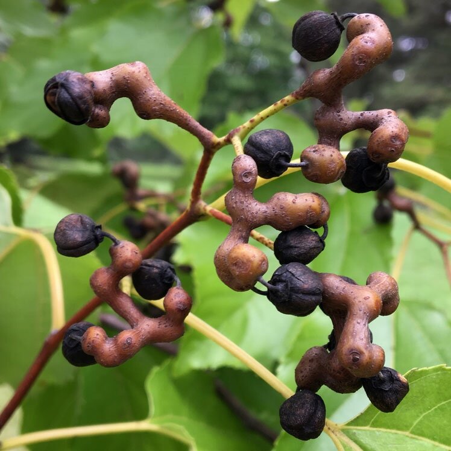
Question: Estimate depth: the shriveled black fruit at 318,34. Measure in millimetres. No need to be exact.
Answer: The z-distance from the camera to the shriveled black fruit at 318,34 is 107 mm.

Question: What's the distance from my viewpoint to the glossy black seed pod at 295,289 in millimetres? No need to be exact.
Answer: The camera is separated from the glossy black seed pod at 295,289 by 97 mm.

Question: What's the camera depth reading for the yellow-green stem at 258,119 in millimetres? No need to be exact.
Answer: In camera coordinates, the yellow-green stem at 258,119 has a depth of 108 mm.

